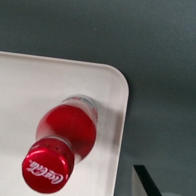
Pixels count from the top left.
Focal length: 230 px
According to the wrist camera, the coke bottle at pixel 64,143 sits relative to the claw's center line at 1.9 cm up.
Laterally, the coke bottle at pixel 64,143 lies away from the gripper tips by 0.2 cm right.
